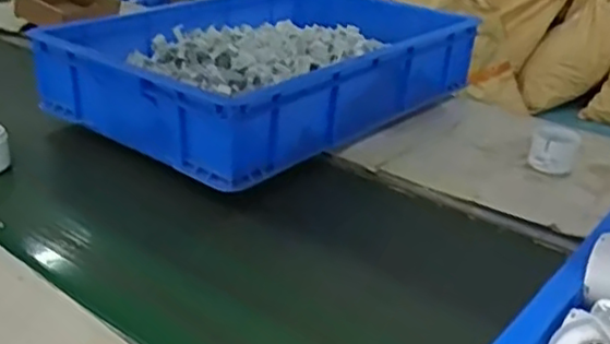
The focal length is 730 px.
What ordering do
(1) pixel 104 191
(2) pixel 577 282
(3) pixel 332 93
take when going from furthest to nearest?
(1) pixel 104 191, (3) pixel 332 93, (2) pixel 577 282

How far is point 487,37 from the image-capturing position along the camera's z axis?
2.838 m

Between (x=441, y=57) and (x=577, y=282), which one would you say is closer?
(x=577, y=282)

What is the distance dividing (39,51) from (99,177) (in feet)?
0.635

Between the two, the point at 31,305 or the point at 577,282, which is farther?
the point at 31,305

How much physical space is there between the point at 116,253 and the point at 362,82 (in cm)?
45.7

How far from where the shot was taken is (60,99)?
99.5 centimetres

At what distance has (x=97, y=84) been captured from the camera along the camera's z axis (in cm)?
96.7

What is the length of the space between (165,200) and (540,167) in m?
0.541

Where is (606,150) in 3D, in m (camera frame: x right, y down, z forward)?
(0.431, -0.031, 1.048)

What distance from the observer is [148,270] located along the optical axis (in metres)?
1.086

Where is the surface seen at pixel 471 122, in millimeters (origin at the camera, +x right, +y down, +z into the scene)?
(247, -73, 1079)

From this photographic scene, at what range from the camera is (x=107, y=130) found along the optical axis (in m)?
0.983

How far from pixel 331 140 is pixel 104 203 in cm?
35.2

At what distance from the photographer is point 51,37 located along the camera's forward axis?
0.985 metres

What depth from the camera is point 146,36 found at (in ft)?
3.712

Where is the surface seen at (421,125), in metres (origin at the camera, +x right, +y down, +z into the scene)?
(0.171, -0.069, 1.069)

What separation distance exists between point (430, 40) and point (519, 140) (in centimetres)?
20.2

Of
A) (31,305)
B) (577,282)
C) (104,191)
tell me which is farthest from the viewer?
(104,191)

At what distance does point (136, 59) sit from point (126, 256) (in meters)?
0.303

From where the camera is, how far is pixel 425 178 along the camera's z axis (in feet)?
3.062

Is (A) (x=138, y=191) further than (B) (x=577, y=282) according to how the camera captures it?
Yes

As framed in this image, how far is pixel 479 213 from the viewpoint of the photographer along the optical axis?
0.858 meters
